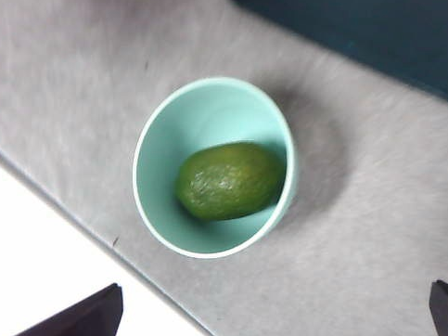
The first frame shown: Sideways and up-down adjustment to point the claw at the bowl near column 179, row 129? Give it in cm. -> Left: 7 centimetres, up: 0 centimetres
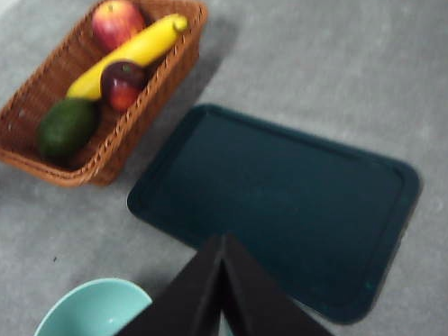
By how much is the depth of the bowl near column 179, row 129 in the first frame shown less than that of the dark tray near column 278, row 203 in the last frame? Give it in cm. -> 8 centimetres
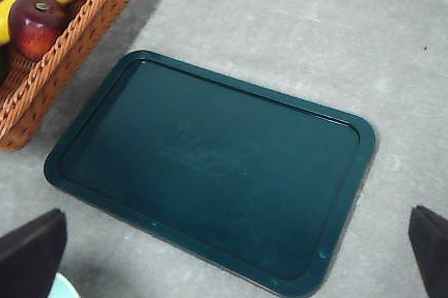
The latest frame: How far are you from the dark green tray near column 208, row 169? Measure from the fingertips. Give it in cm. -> 28 centimetres
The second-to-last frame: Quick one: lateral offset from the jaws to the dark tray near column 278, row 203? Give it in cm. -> Right: 6 centimetres
